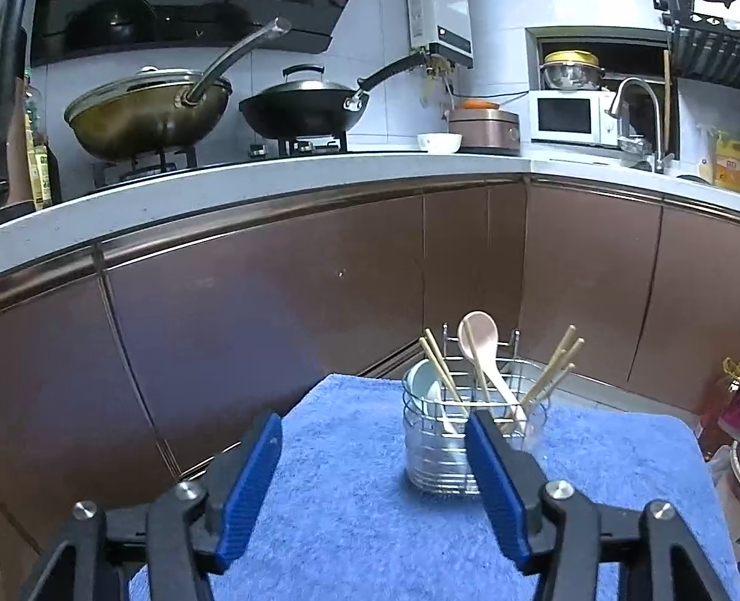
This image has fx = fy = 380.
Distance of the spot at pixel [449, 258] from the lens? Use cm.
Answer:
82.8 centimetres.
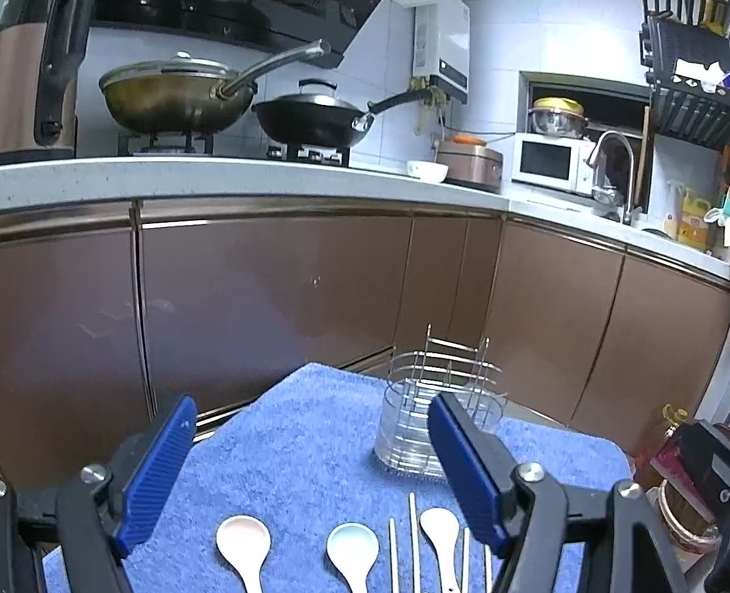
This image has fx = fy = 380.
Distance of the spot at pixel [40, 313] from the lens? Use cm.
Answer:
30.0 centimetres.
